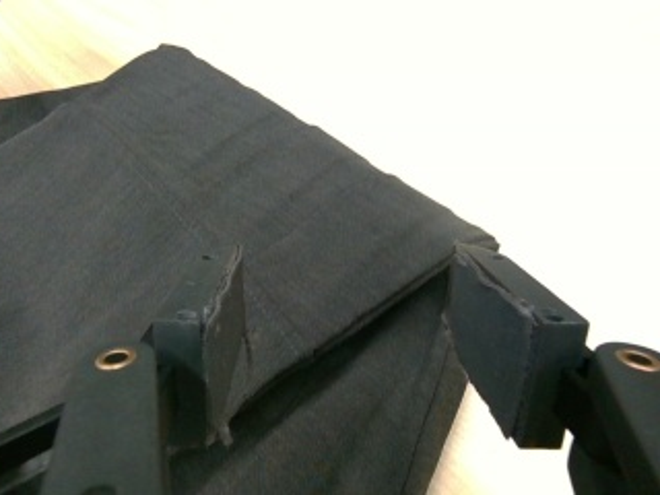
Q1. Which sits closer to the camera, the point at (x=116, y=188) or the point at (x=588, y=75), in this frame? Use a full sentence.
A1. Of the point at (x=116, y=188) and the point at (x=588, y=75), nearest the camera position is the point at (x=116, y=188).

Q2. How far into the scene is the point at (x=547, y=23), counting from the camera? A rough figure will do. Use a full sentence.
A2. The distance from the camera to the point at (x=547, y=23) comes out to 32 cm.

Q3. Does the point at (x=460, y=256) lie farther from the camera than the point at (x=588, y=469)?
A3. yes

Q4. Find the distance between the point at (x=640, y=205) and the camera. A rough figure will do. Use a full sentence.
A4. The picture puts the point at (x=640, y=205) at a depth of 23 cm.

